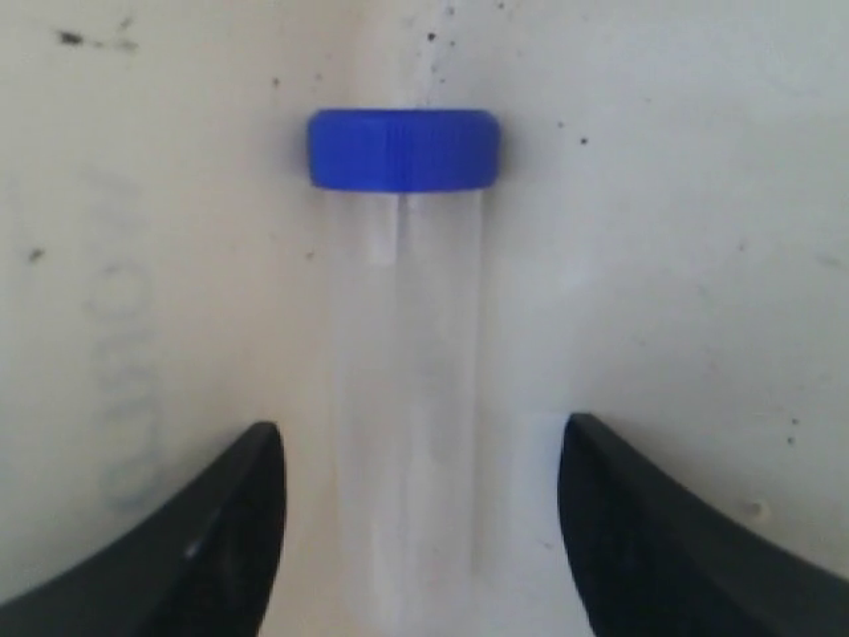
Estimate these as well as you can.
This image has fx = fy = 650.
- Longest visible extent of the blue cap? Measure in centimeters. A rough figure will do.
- Roughly 3 cm at its longest.
